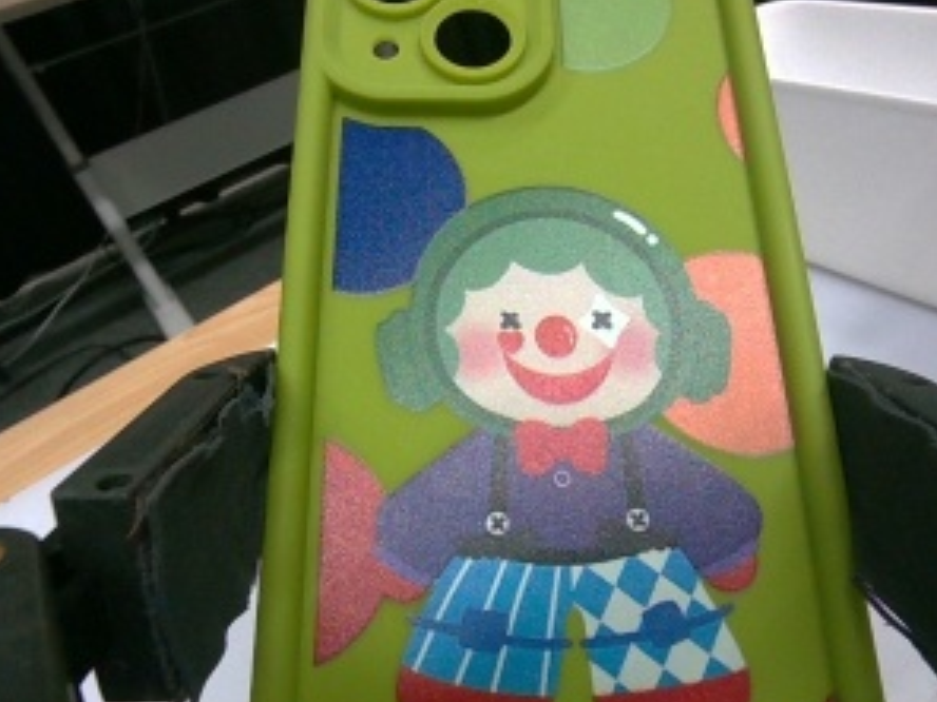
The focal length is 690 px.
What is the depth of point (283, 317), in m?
0.088
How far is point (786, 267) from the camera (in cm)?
9.2
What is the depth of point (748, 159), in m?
0.098
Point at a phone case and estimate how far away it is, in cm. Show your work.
Location: (555, 567)
Edge pixels: (280, 369), (821, 369)
Size in pixels = 821 - 280 = 541 px
Physical size ~ 6.8 cm
Distance = focal length * physical size / size in pixels = 690 * 6.8 / 541 = 8.7 cm
